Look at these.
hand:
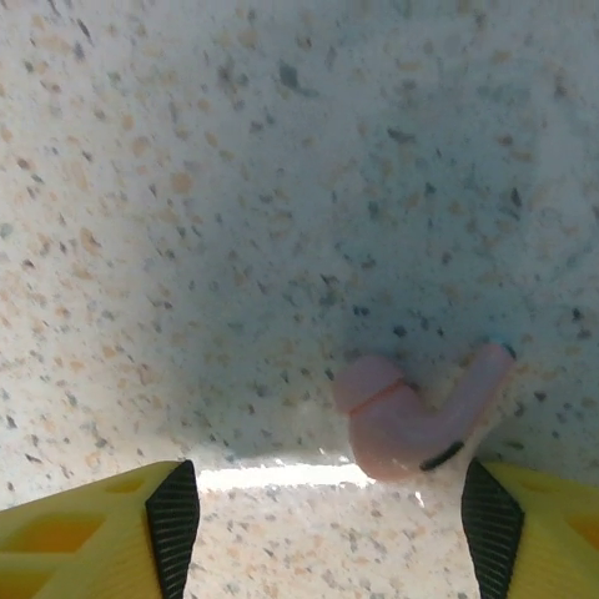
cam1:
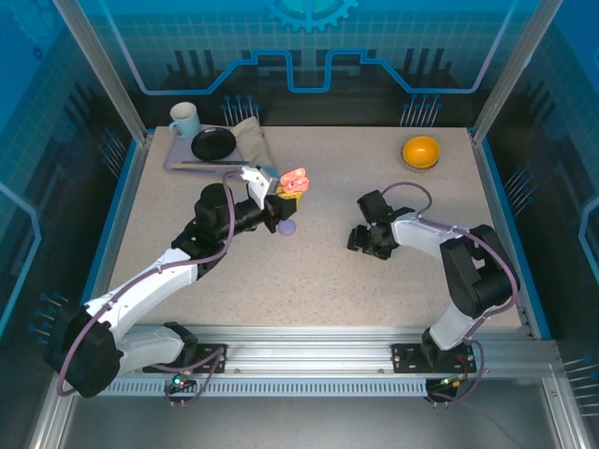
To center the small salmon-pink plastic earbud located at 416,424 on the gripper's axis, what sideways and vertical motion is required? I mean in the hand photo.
right by 1.6 centimetres, then up by 1.4 centimetres
